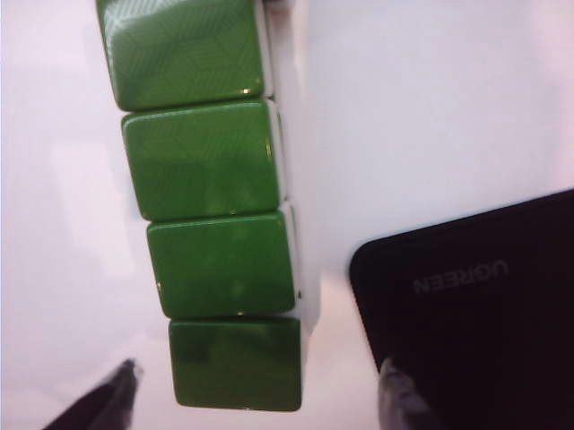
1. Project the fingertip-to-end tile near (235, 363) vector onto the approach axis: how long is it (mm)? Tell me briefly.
Around 28 millimeters to go.
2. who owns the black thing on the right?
i can't tell who owns it from the photo.
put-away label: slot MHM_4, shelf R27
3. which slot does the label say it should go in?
it should go in slot MHM_4.
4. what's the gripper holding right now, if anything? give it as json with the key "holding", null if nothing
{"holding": null}
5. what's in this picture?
a row of glossy green tiles with white sides sits on a white surface, next to a black object marked ugreen, with blurry gripper tips at the bottom.
